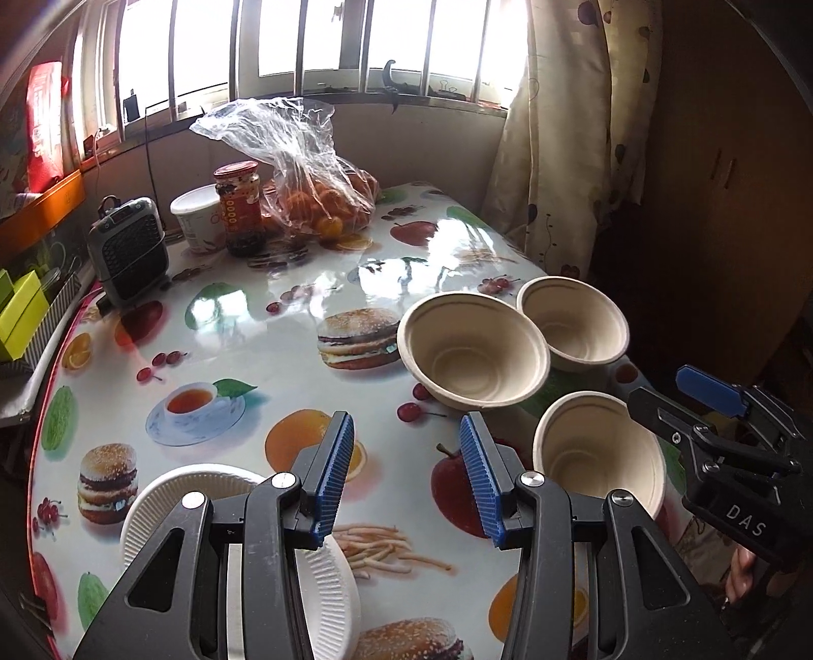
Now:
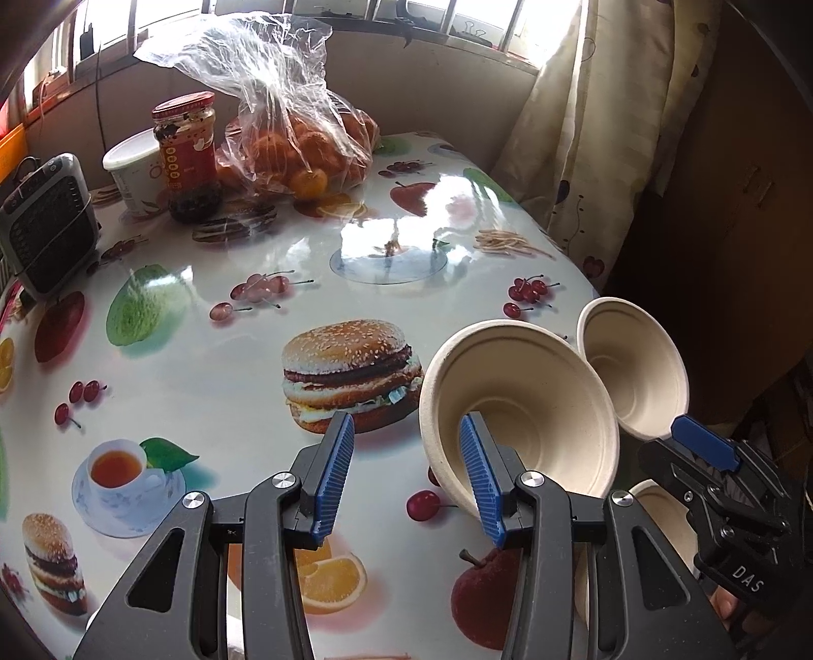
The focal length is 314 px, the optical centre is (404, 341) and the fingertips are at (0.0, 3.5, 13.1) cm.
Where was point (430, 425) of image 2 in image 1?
[409, 358]
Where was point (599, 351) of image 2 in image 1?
[552, 319]
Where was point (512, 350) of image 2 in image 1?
[466, 311]
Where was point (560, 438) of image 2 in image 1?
[510, 369]
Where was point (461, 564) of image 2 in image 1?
[438, 454]
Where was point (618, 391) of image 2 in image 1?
[571, 346]
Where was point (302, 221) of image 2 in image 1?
[327, 253]
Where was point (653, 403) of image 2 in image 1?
[602, 348]
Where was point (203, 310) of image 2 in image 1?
[261, 307]
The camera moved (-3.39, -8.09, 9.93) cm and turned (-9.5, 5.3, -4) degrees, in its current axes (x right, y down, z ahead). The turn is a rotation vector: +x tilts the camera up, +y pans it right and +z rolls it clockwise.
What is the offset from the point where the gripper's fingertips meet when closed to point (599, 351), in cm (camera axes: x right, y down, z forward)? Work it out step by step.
In image 1: (552, 319)
Lens distortion: too large to triangulate
Depth by eye ≈ 24.5 cm
Right of the camera ≈ 17.8 cm
Down from the camera ≈ 0.9 cm
From the fingertips = (right, down, depth) - fingertips = (17.8, 0.9, 24.5) - (0.0, 3.5, 13.1) = (17.8, -2.6, 11.4) cm
Between the fingers? no
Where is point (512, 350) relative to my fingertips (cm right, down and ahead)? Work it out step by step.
In image 1: (466, 311)
Lens distortion: small
Without the rotation = (466, 311) rotated by (9.5, -5.3, 4) degrees = (441, 261)
Shift in y = 261 - 350 = -89 px
Pixels from centre = 261 - 341 = -80 px
Depth = (focal length · move down - pixels from centre · move ahead) / shift = (314 · (-8.09) - (-80) · 9.93) / (-89) = (-2540.26 - (-794.4)) / (-89) = -1745.86 / (-89) = 19.6 cm
Right of the camera ≈ 7.1 cm
Down from the camera ≈ 0.6 cm
From the fingertips = (right, down, depth) - fingertips = (7.1, 0.6, 19.6) - (0.0, 3.5, 13.1) = (7.1, -2.9, 6.5) cm
Between the fingers? no
